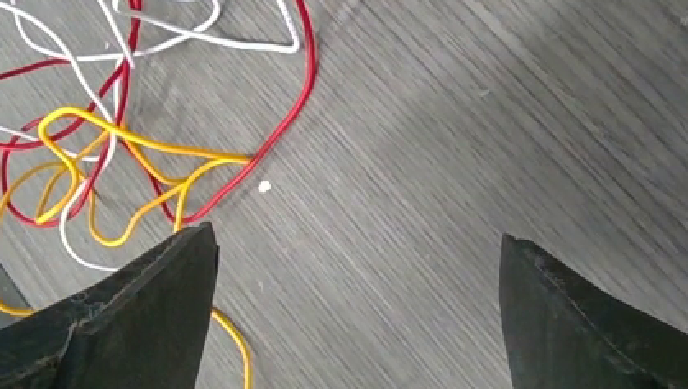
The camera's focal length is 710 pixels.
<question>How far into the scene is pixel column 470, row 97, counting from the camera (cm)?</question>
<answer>16.7 cm.</answer>
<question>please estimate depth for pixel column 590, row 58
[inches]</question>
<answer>I'd say 5.8 in.</answer>
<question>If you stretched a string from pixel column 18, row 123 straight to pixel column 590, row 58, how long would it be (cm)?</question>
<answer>Roughly 25.0 cm in a straight line.</answer>
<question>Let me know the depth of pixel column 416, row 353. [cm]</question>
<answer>I'd say 20.7 cm.</answer>
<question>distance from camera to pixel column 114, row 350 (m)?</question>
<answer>Around 0.094 m.</answer>
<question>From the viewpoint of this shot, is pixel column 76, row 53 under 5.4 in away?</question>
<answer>No</answer>
